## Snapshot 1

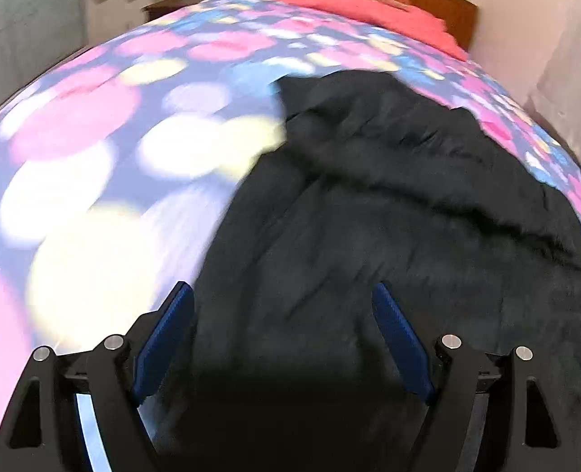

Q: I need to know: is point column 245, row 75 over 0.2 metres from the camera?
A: Yes.
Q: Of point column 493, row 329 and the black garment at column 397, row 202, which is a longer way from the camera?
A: The black garment at column 397, row 202.
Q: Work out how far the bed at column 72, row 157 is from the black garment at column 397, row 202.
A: 0.27 metres.
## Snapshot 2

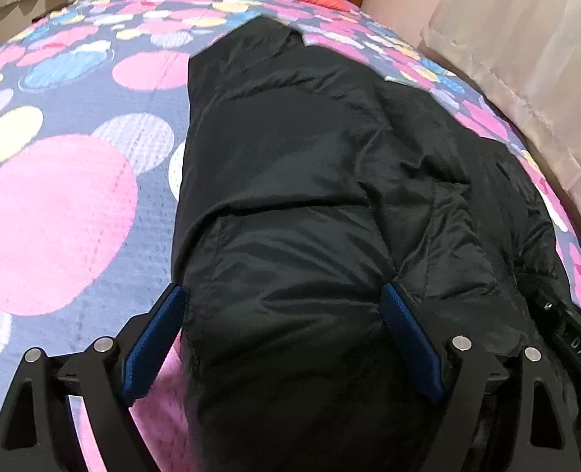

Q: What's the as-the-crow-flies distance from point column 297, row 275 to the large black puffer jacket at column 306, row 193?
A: 0.03 metres.
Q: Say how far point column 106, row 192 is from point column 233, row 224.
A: 0.14 metres.
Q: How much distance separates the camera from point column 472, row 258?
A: 0.12 metres.
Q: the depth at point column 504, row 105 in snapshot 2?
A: 0.52 metres.
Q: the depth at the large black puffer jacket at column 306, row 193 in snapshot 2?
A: 0.11 metres.
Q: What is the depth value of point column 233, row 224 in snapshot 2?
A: 0.10 metres.
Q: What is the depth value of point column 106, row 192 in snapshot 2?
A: 0.17 metres.
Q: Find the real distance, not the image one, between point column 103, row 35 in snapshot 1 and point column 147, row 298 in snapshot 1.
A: 2.42 metres.
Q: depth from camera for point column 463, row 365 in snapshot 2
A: 0.06 metres.
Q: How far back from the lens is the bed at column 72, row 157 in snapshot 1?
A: 0.18 metres.
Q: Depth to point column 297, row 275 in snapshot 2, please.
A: 0.10 metres.
